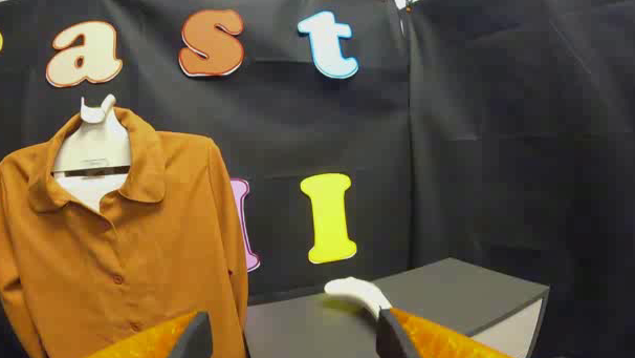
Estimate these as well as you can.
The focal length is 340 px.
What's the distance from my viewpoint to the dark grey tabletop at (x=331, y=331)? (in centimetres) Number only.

50.5

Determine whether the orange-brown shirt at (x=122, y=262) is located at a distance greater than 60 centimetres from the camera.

nope

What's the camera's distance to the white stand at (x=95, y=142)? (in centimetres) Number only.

45.7

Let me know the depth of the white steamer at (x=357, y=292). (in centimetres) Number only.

60.1

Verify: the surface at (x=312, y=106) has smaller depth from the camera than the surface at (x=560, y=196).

nope

